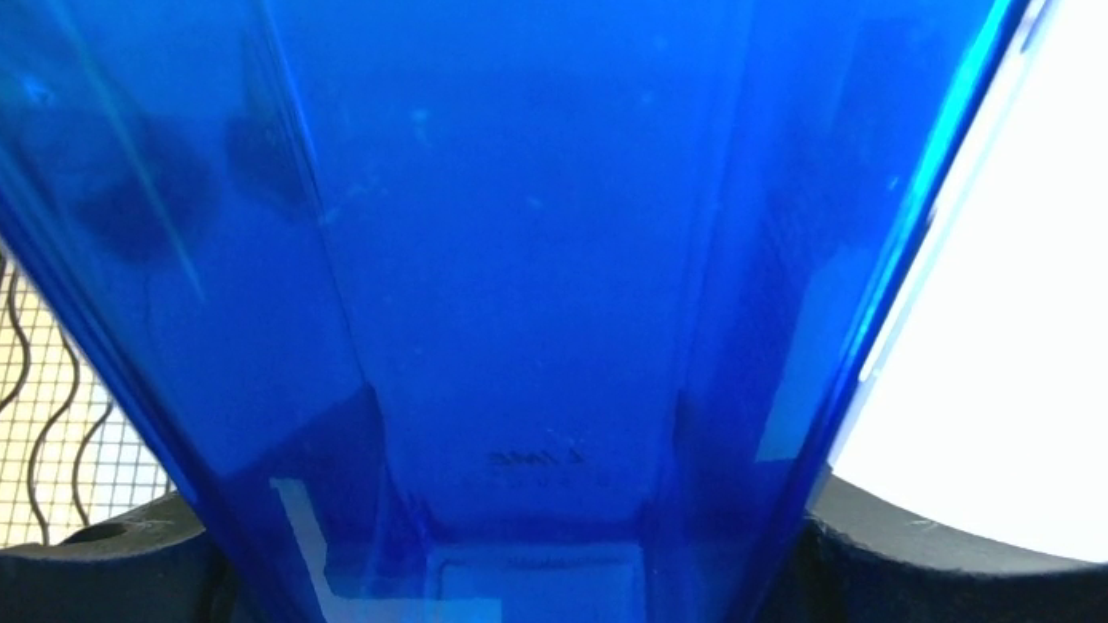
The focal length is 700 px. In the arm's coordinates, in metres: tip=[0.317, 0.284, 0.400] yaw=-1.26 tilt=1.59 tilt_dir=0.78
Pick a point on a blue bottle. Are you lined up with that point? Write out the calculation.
Blue bottle: at (452, 192)
Going straight down, the gripper lands: left of the image
Gap right in the image ≈ -0.065 m (measured parallel to the ground, though from here the point appears right of the landing spot)
Gap up in the image ≈ -0.075 m
Image right, in the arm's axes = (cos(yaw), sin(yaw)) = (cos(-1.26), sin(-1.26)) = (0.306, -0.952)
Image up, in the arm's axes = (-sin(yaw), cos(yaw)) = (0.952, 0.306)
Move = gap right · image right + gap up · image up = -0.065 · (0.306, -0.952) + (-0.075) · (0.952, 0.306) = (-0.091, 0.039) m
Goal = tip + move = (0.317, 0.284) + (-0.091, 0.039) = (0.226, 0.323) m
Length of the move = √((-0.091)² + 0.039²) = 0.099 m
Lined up (within 0.02 m)? 0.099 ≥ 0.02, so no
